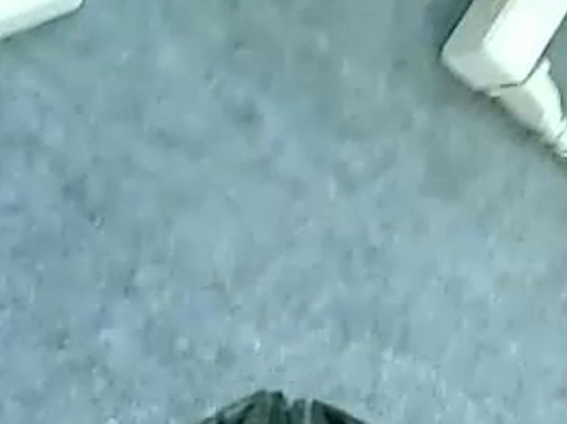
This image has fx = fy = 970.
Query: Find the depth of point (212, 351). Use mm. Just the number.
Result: 309
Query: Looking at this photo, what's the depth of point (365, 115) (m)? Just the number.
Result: 0.330
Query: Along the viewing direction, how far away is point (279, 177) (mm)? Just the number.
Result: 321
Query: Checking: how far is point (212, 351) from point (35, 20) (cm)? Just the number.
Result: 11.3
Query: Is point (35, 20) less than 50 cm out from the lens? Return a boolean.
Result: True
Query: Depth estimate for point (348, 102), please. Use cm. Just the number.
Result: 32.9
